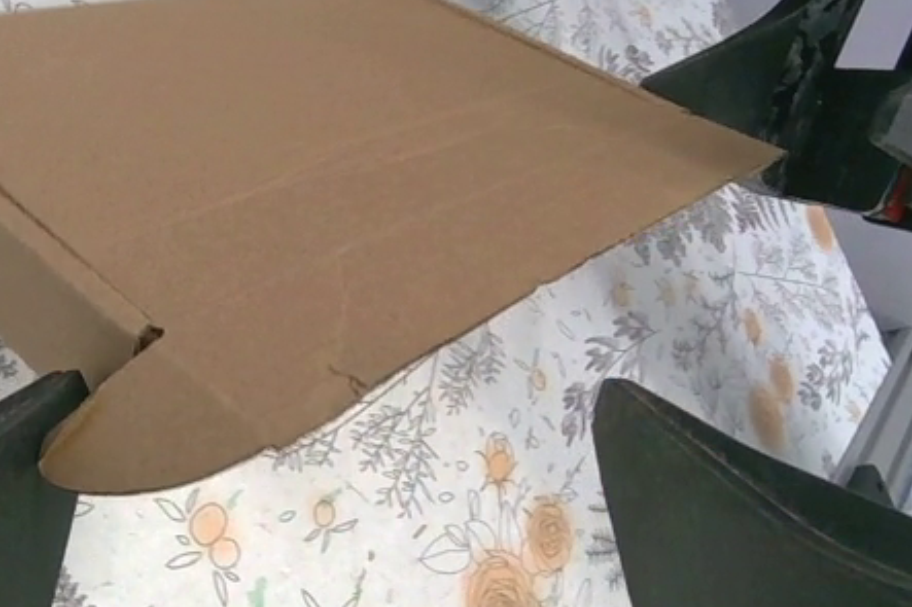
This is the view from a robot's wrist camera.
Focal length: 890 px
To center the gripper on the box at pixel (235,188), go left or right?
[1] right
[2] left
[2]
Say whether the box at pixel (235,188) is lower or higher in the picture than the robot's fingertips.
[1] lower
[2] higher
[2]
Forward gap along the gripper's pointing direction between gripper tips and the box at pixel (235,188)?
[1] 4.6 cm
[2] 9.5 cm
[1]
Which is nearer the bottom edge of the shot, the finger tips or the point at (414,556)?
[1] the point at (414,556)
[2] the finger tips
[1]
